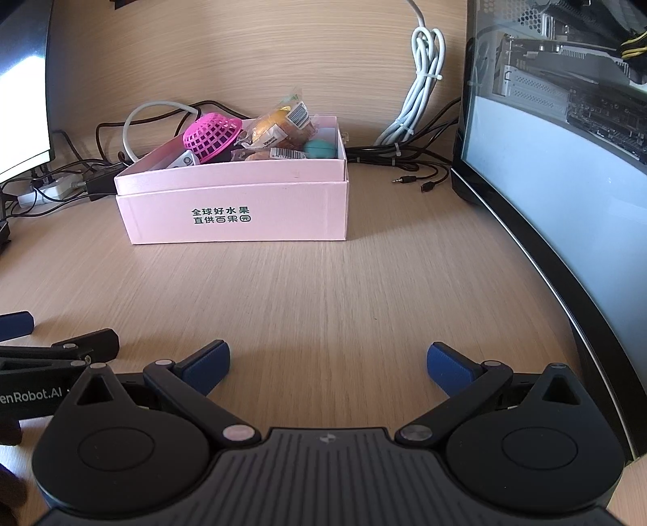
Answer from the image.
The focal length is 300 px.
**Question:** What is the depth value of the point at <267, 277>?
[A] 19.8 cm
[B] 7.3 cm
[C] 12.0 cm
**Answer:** A

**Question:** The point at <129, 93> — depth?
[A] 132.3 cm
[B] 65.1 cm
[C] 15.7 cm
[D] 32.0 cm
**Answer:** D

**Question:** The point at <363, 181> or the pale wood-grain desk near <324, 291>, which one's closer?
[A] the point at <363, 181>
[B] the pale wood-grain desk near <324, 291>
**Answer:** B

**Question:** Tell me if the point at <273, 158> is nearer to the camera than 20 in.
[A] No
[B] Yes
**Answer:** B

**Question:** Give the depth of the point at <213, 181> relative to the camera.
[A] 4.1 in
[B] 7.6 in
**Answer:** B

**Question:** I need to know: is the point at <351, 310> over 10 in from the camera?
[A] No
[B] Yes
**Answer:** A

